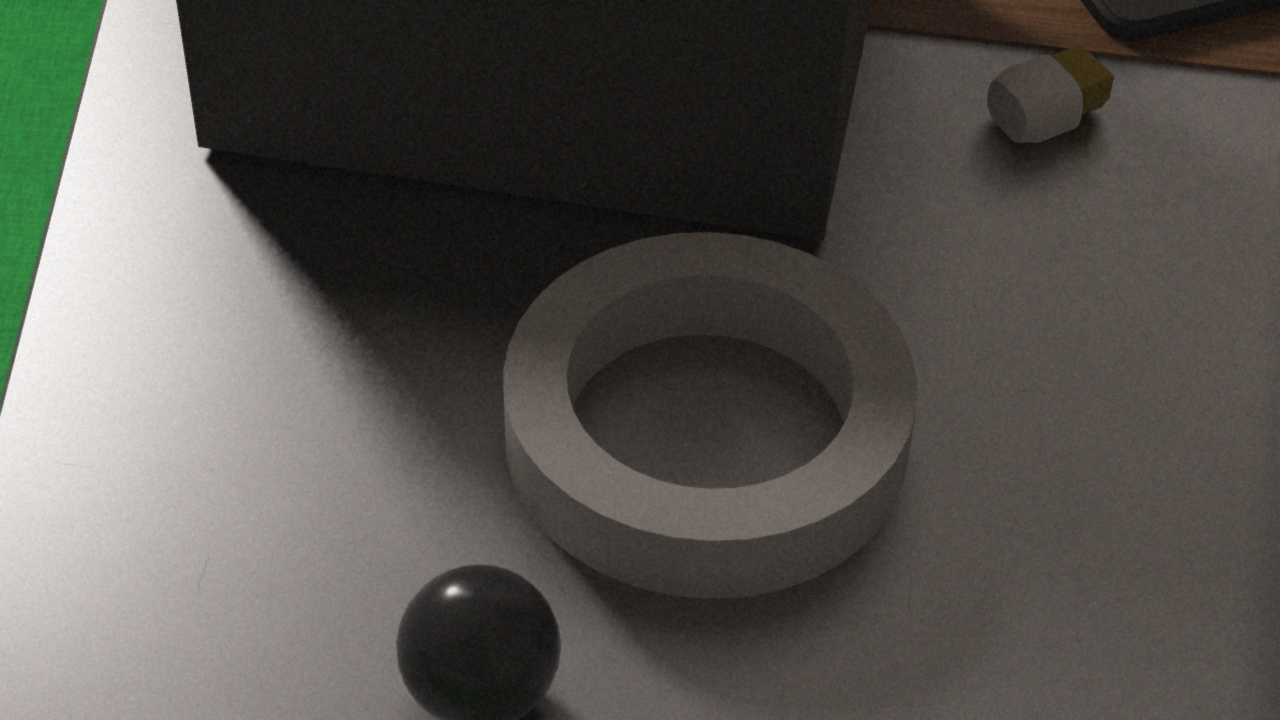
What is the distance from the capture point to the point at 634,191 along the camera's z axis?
720mm

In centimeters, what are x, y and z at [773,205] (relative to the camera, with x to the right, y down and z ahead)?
(3.9, -4.5, 71.4)

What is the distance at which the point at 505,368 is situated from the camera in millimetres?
655

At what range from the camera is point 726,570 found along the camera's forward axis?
62.6cm

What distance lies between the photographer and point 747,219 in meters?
0.720

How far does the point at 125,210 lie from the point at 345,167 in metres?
0.066

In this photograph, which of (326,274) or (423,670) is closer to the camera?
(423,670)

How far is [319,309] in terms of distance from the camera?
2.300 ft

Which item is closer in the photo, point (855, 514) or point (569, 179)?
point (855, 514)

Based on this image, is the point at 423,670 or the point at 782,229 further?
the point at 782,229

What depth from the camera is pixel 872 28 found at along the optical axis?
2.586ft

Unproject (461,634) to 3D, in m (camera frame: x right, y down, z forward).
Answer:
(-0.042, 0.064, 0.580)

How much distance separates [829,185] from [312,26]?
0.502ft

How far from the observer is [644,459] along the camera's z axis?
2.185 ft

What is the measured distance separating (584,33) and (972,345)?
14.0cm

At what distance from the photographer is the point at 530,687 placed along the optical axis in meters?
0.586

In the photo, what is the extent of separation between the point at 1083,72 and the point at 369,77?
0.216m
